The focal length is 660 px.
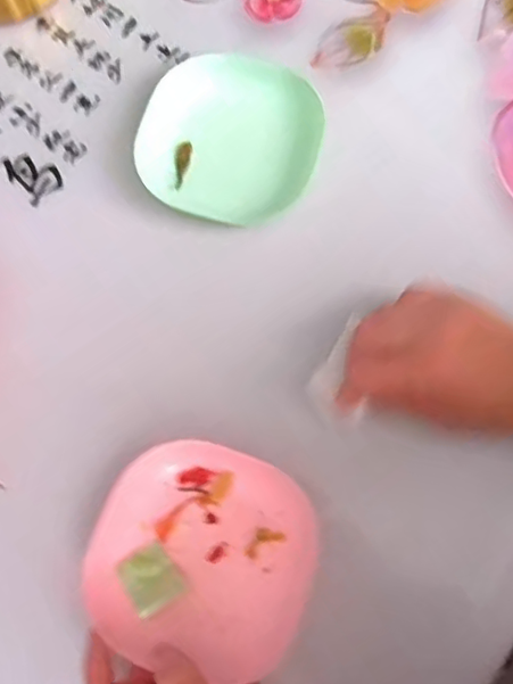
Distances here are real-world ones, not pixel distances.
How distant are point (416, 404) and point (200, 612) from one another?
0.578 feet

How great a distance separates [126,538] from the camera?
0.40 meters

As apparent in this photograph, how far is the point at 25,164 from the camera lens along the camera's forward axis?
485 mm

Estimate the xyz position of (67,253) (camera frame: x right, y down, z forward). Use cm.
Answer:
(-13.5, -6.3, 46.7)

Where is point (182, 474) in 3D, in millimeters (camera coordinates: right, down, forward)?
(-48, 84, 421)

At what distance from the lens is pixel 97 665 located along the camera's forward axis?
35.7 cm

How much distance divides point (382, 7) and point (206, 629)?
46.8 centimetres

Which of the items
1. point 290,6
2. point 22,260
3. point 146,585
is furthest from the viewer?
point 290,6

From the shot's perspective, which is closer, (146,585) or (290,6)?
(146,585)

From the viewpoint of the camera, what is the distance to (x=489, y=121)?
0.49 m

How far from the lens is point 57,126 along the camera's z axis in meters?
0.49

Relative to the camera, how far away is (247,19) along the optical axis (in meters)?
0.52

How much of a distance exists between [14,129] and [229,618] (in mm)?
379

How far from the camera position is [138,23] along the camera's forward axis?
517mm

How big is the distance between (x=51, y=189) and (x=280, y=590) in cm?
32.0

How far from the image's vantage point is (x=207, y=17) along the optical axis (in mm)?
515

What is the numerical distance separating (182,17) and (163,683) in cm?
46.6

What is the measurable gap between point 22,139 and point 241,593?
1.178 feet

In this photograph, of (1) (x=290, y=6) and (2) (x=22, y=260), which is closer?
(2) (x=22, y=260)

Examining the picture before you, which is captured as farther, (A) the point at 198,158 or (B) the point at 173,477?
(A) the point at 198,158

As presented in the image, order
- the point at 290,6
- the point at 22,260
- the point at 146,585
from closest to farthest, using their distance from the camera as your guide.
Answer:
1. the point at 146,585
2. the point at 22,260
3. the point at 290,6

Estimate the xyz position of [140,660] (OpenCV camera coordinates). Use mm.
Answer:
(-65, 176, 366)

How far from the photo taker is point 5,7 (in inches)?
20.17
